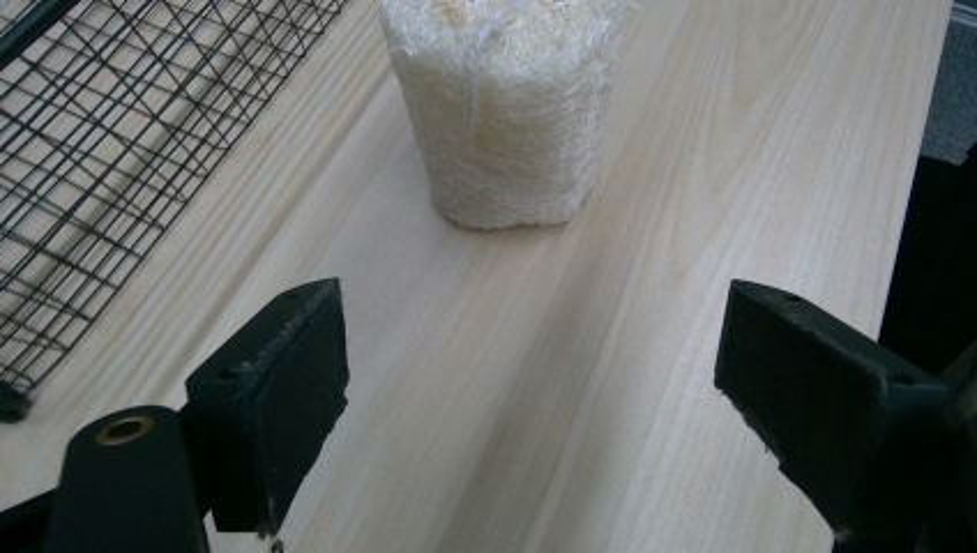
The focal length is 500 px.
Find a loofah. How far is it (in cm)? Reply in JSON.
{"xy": [503, 63], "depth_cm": 10.6}
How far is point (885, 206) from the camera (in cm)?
18.5
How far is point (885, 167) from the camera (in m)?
0.191
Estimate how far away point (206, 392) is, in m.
0.064
